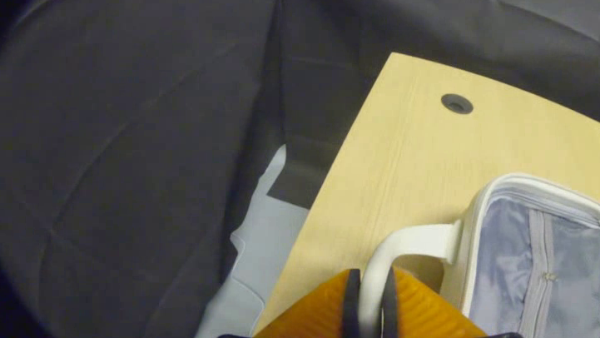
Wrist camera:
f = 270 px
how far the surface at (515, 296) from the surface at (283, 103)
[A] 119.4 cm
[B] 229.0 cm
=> [A] 119.4 cm
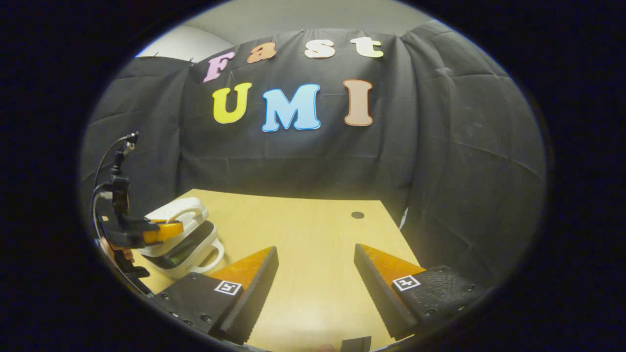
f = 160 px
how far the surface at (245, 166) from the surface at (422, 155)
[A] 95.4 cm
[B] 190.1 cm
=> [A] 95.4 cm
